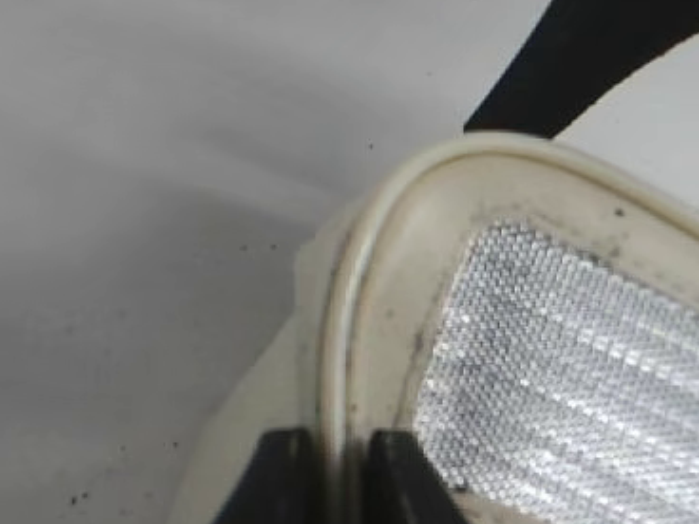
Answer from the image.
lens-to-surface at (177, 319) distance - 270 mm
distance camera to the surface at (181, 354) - 267 mm
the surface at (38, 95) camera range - 287 mm
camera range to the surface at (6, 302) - 261 mm
